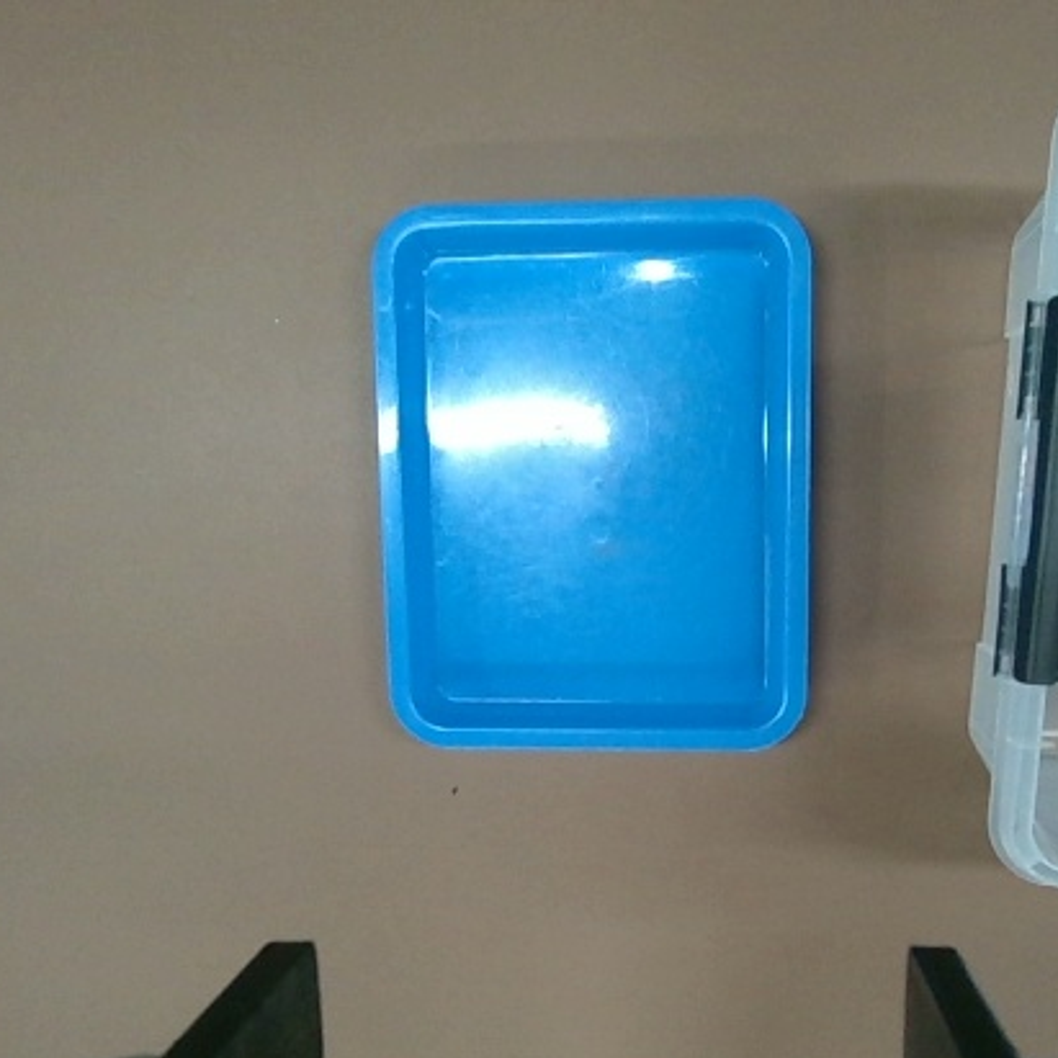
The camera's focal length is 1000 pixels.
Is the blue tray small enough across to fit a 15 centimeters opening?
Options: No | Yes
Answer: No
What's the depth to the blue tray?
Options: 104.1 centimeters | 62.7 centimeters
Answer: 62.7 centimeters
